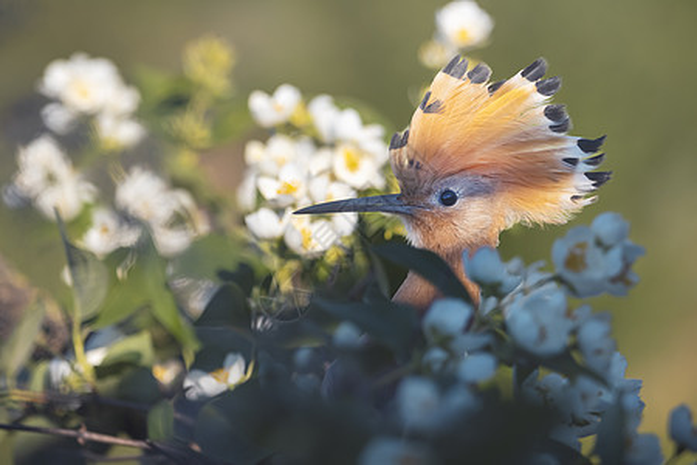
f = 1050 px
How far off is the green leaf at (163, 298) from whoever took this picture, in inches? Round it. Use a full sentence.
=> The green leaf at (163, 298) sits 18 in from the camera.
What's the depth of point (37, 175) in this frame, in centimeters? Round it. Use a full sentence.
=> The z-distance from the camera to point (37, 175) is 58 cm.
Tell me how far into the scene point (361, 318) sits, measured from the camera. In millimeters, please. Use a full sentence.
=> From the lens, point (361, 318) is about 341 mm away.
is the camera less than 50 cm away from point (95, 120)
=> No.
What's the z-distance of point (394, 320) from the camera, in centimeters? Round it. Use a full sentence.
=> The camera is separated from point (394, 320) by 34 cm.
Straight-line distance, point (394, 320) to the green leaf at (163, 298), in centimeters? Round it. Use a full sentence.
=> Going straight from point (394, 320) to the green leaf at (163, 298) covers 14 cm.
